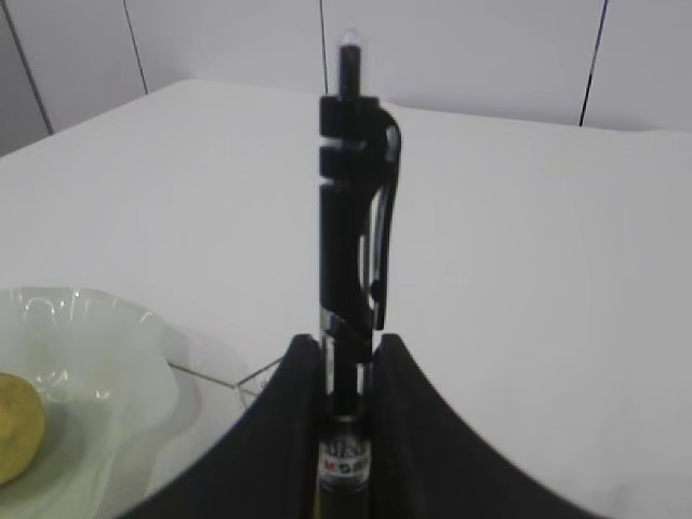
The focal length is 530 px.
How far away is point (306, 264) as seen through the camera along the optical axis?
48.3 centimetres

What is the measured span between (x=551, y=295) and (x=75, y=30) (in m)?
1.095

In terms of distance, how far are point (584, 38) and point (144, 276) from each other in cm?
59.6

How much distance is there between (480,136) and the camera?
710 millimetres

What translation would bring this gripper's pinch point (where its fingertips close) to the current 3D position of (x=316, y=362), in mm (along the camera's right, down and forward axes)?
(-5, -2, -19)

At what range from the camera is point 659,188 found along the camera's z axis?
567 mm

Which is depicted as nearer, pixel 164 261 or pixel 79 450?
pixel 79 450

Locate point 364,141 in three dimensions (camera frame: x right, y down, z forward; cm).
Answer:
(0.3, -1.8, 9.6)

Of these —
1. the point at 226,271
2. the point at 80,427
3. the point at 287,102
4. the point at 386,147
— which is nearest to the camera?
the point at 386,147

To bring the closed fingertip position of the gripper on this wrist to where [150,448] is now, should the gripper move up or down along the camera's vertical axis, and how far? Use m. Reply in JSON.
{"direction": "down", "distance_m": 0.102}

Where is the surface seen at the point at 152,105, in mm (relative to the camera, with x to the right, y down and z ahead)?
(-327, -224, 895)

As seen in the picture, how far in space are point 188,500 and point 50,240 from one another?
55.8cm

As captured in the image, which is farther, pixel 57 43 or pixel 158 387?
pixel 57 43

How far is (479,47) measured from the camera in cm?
74.3

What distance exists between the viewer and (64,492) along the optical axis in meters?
0.302

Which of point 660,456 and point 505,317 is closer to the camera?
point 660,456

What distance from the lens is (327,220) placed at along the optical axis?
0.330 ft

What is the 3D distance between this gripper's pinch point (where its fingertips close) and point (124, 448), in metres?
0.205

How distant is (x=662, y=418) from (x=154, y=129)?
728 mm

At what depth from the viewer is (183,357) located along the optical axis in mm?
392

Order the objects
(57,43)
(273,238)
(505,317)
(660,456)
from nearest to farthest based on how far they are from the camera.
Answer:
(660,456) < (505,317) < (273,238) < (57,43)

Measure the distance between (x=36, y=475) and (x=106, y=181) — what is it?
1.368ft

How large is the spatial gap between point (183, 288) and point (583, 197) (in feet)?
1.349

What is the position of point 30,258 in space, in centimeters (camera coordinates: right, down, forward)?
(-30.7, 1.9, 51.7)

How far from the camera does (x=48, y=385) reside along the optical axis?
0.365 m

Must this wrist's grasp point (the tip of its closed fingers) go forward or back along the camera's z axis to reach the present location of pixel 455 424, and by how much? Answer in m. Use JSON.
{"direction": "back", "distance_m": 0.040}

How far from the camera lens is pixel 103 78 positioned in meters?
1.145
